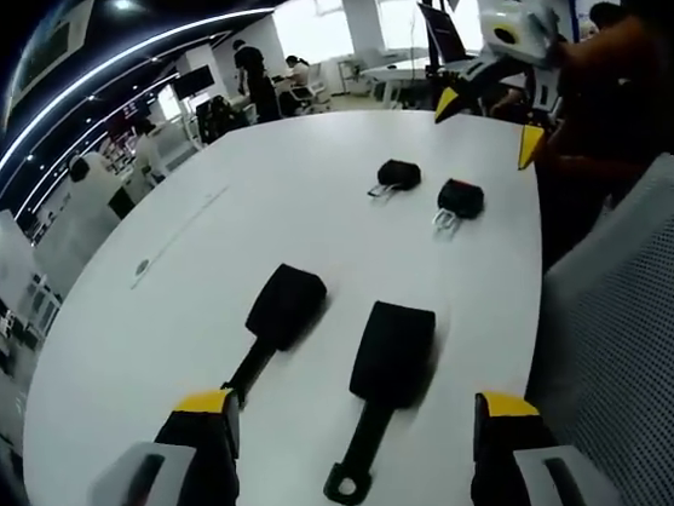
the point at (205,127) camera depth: 225.9 cm
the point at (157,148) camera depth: 169.4 cm
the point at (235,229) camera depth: 36.6 cm
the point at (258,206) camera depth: 39.3 cm
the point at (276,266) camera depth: 28.8 cm
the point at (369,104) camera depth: 310.1 cm
